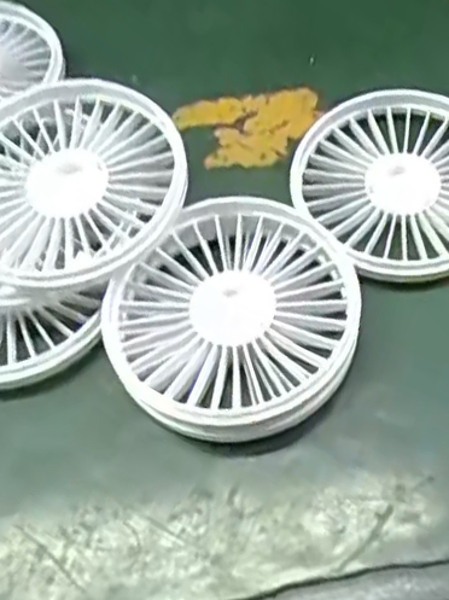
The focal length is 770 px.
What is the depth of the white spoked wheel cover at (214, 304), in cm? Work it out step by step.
Edges: (100, 319), (360, 319)
Real span ≈ 9.3 cm
Apparent span = 360 - 100 = 260 px
Distance from the camera = focal length * real span / apparent span = 770 * 9.3 / 260 = 27.5 cm
